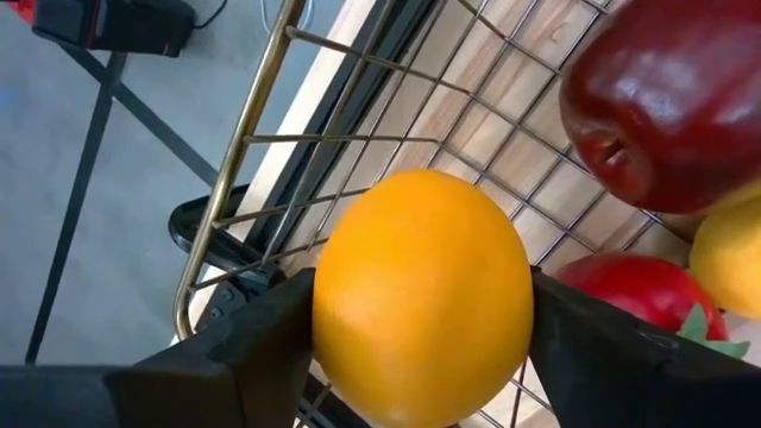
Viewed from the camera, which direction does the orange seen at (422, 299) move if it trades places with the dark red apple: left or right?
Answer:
right
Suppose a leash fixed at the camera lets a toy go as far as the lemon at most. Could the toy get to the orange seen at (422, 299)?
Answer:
yes
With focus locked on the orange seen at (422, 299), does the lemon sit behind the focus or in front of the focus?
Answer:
behind the focus
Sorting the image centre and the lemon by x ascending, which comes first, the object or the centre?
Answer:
the centre
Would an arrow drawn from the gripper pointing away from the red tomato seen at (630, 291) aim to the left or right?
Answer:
left
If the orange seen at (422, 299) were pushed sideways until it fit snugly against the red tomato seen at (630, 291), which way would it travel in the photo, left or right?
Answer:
right
